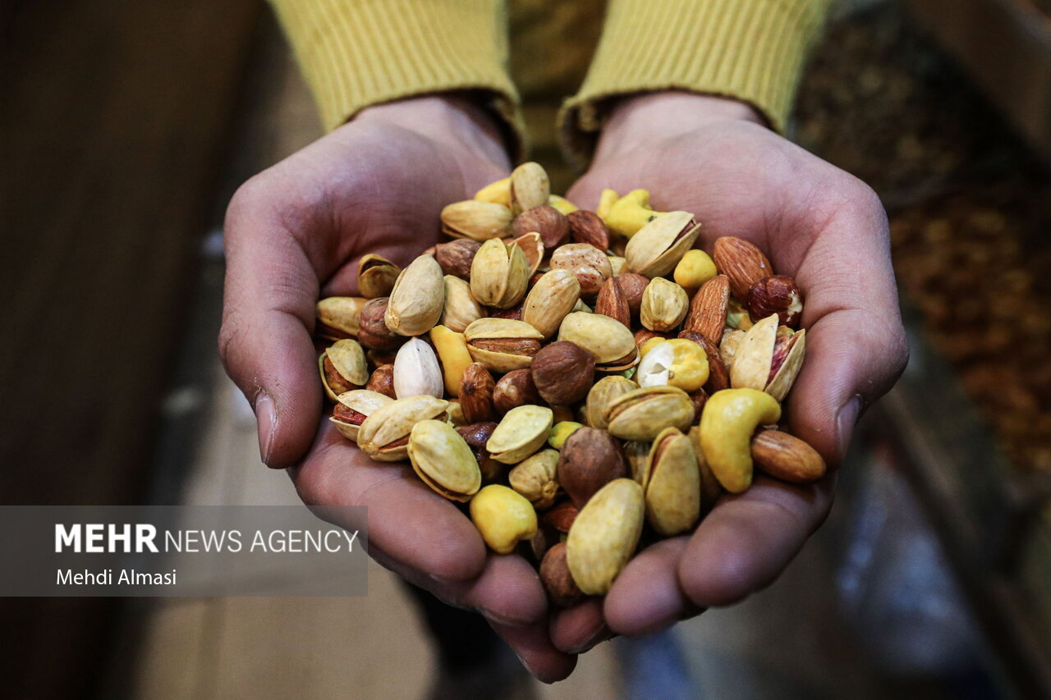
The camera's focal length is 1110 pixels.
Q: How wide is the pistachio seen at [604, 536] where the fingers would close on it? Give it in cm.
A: 1.4 centimeters
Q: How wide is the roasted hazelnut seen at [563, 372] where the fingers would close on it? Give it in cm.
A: 1.4 centimeters
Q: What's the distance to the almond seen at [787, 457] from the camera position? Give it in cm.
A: 23.5 centimeters
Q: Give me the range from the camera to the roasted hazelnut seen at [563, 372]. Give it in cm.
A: 26.1 centimeters
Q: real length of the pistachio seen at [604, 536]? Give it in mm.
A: 26 millimeters
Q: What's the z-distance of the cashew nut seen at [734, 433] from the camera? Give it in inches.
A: 9.4 inches
